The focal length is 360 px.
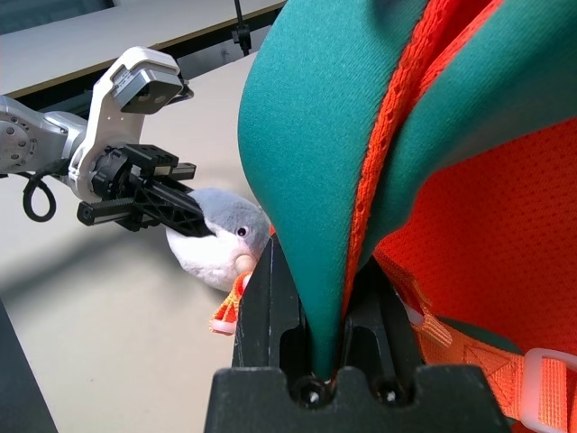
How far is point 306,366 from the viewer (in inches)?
3.45

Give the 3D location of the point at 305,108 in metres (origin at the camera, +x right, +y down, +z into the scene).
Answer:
(0.004, -0.023, 0.078)

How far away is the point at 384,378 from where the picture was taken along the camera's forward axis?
2.64 inches

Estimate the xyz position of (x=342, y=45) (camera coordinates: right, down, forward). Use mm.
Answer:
(12, -35, 73)

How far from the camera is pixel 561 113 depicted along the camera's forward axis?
74 mm

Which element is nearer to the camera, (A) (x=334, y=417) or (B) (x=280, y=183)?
(A) (x=334, y=417)

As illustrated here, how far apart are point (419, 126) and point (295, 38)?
3.3 centimetres

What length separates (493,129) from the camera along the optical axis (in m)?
0.072

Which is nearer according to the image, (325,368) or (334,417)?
(334,417)

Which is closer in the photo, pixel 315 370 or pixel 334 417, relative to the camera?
pixel 334 417

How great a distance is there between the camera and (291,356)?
0.270 feet

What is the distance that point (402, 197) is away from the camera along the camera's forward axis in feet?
0.252

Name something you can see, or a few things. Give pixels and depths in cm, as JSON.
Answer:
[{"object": "teal strap", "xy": [301, 153], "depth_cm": 8.0}]

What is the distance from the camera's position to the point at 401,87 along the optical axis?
0.068 m

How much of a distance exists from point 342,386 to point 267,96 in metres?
0.062

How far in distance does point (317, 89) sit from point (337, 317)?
0.171ft

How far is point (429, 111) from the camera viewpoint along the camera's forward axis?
0.225ft
